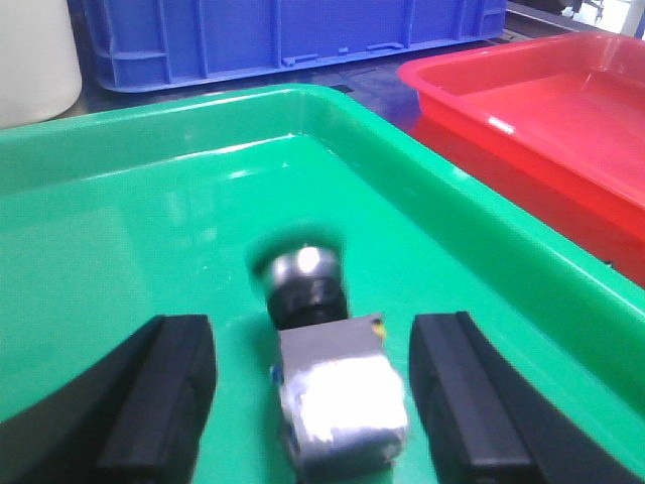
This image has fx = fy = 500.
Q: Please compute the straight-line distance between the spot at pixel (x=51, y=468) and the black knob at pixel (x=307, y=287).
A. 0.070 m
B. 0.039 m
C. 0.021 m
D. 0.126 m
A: D. 0.126 m
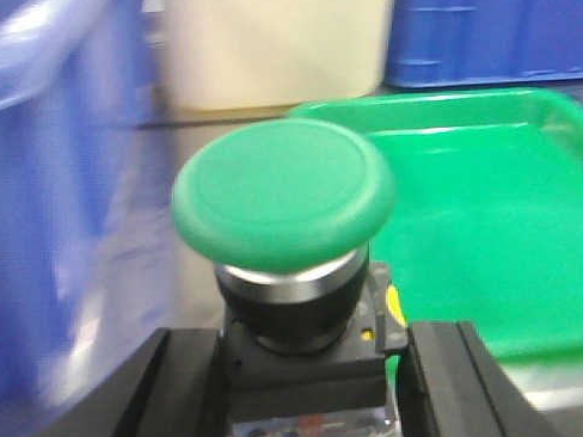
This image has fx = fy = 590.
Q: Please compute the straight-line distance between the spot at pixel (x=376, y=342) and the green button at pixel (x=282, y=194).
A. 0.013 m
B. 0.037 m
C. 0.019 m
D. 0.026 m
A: B. 0.037 m
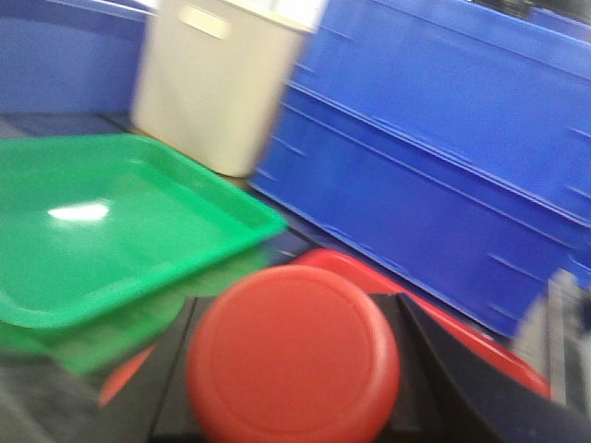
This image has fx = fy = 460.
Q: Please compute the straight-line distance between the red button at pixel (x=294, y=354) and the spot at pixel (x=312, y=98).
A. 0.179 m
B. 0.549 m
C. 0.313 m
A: B. 0.549 m
